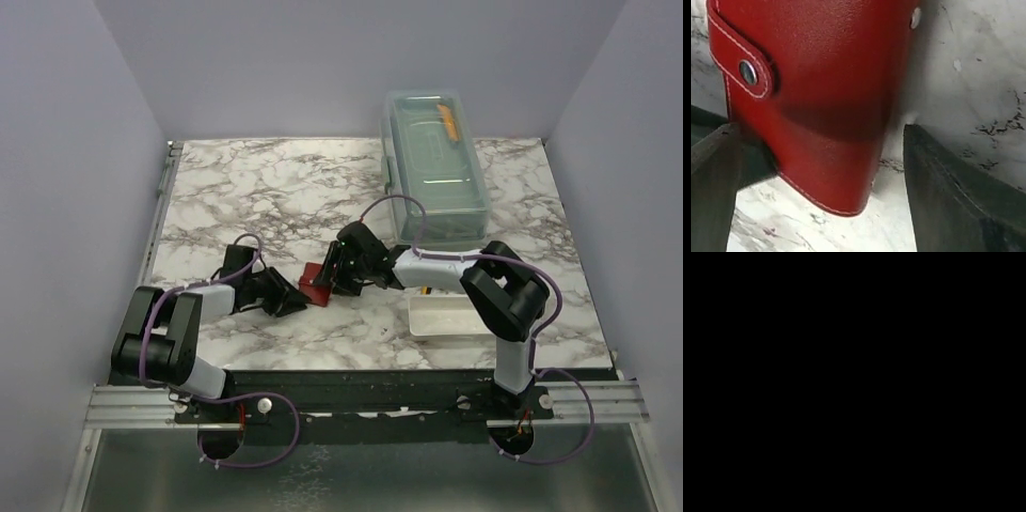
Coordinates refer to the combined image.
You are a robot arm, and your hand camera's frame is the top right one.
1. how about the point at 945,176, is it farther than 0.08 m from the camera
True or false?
True
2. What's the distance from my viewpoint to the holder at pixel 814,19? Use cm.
12.1 cm.
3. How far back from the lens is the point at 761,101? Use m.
The depth is 0.162 m.
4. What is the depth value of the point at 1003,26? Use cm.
It's roughly 11.3 cm from the lens.
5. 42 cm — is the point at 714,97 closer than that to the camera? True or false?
True
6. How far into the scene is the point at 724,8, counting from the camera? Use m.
That's 0.145 m.
